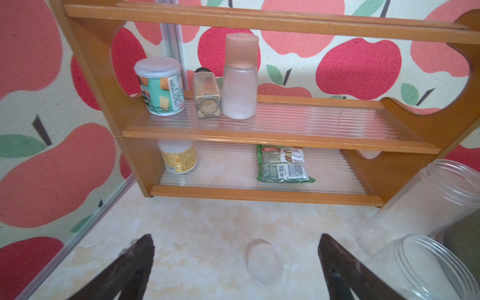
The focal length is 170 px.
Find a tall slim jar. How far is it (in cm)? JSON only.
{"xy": [239, 89], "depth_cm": 26.0}
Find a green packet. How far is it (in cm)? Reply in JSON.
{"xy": [280, 159], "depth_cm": 37.9}
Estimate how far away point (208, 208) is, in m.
0.337
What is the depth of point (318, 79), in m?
0.454
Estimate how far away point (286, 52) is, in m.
0.440
